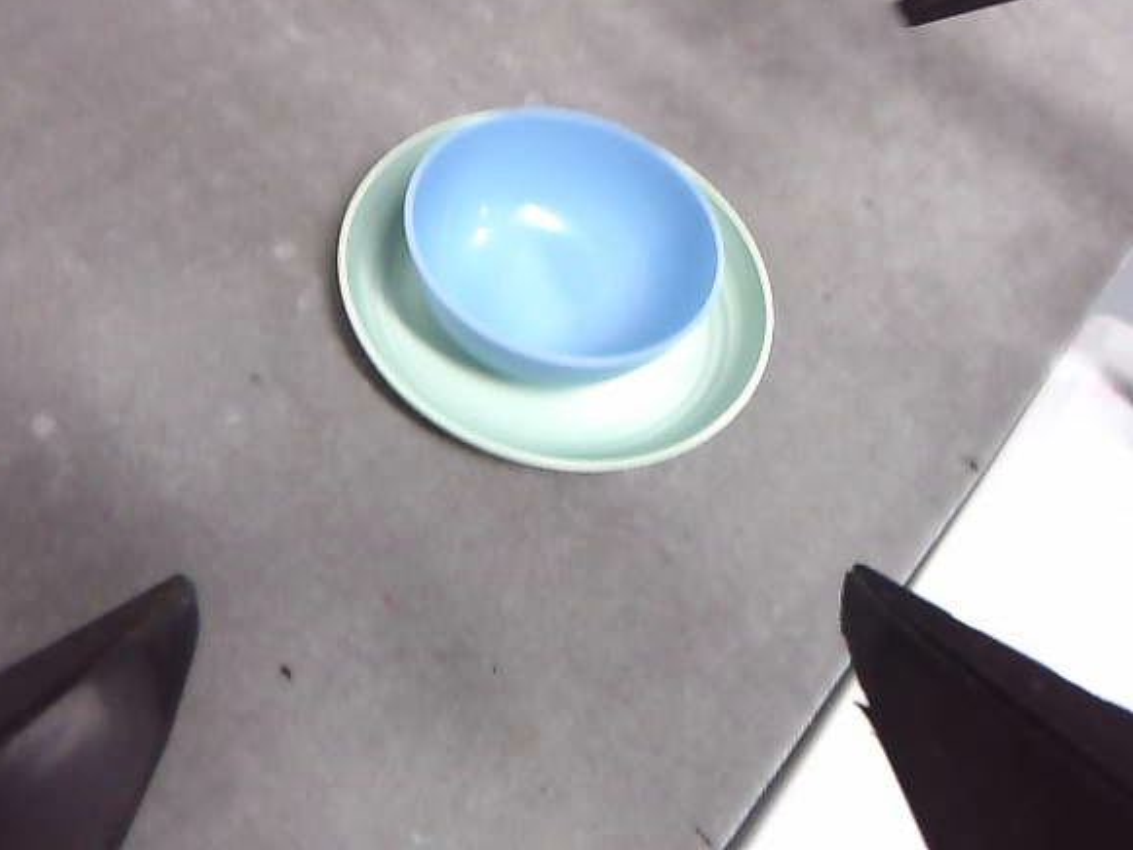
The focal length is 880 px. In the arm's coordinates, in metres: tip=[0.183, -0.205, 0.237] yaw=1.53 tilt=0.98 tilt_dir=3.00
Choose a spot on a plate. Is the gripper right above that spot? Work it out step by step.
Plate: at (558, 412)
Where the gripper would land: (431, 840)
Gap right in the image ≈ 0.045 m
Gap up in the image ≈ 0.166 m
Image right, in the arm's axes = (cos(yaw), sin(yaw)) = (cos(1.53), sin(1.53)) = (0.041, 0.999)
Image up, in the arm's axes = (-sin(yaw), cos(yaw)) = (-0.999, 0.041)
Move = gap right × image right + gap up × image up = 0.045 × (0.041, 0.999) + 0.166 × (-0.999, 0.041) = (-0.164, 0.052) m
Goal = tip + move = (0.183, -0.205) + (-0.164, 0.052) = (0.019, -0.153) m
Length of the move = √((-0.164)² + 0.052²) = 0.172 m
Lined up (within 0.02 m)? 0.172 ≥ 0.02, so no
